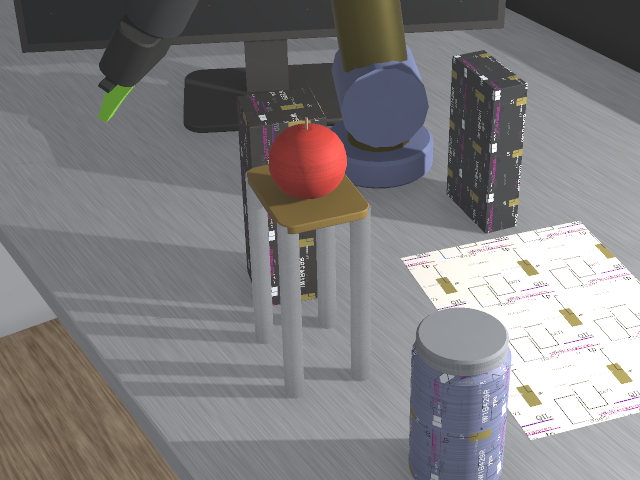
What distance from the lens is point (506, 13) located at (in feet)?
5.948

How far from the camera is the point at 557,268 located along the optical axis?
1.245 meters

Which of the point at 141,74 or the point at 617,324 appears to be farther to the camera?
the point at 141,74

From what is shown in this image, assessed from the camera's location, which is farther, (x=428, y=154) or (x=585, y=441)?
(x=428, y=154)

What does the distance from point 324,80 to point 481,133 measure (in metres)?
0.399

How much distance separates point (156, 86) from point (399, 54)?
423mm

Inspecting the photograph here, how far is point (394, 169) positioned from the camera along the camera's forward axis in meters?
1.373

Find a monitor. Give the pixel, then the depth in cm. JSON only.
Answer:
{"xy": [240, 25], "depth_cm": 152.2}

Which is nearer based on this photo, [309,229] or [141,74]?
[309,229]

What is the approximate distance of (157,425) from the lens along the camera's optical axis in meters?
1.056

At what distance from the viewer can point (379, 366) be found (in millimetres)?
1118

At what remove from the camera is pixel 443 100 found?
1574 mm

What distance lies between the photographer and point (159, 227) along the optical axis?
1.328 meters

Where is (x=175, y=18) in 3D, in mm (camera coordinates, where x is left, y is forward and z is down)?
(148, 1235, -226)

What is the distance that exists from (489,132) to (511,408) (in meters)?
0.313

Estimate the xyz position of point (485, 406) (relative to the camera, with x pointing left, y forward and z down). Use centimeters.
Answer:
(-12.6, 92.0, 12.7)

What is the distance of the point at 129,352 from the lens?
45.00 inches

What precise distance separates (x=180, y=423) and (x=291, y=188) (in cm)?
23.4
